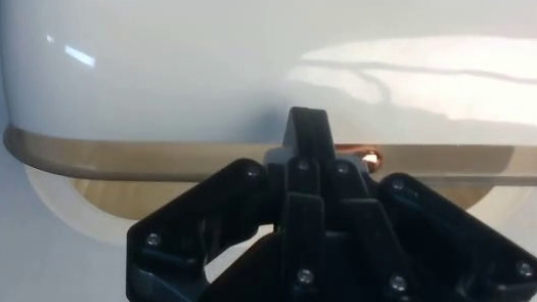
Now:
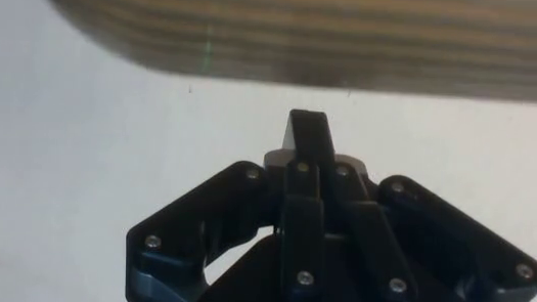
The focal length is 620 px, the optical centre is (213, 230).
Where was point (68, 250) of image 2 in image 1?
out of view
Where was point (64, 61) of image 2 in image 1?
[64, 273]
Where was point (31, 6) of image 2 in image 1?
[42, 237]
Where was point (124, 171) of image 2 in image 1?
out of view
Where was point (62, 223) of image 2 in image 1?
out of view
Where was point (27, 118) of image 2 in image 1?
out of view
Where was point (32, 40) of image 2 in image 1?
[41, 259]
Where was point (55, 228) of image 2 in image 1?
out of view
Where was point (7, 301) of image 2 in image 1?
out of view
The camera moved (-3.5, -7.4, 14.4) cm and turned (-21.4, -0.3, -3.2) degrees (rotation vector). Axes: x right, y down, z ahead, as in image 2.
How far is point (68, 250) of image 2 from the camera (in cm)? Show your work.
Match in image 1: out of view, so can't triangulate
Estimated depth ≈ 59.5 cm
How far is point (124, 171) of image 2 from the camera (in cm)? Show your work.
Match in image 1: out of view, so can't triangulate
Estimated depth ≈ 51.7 cm
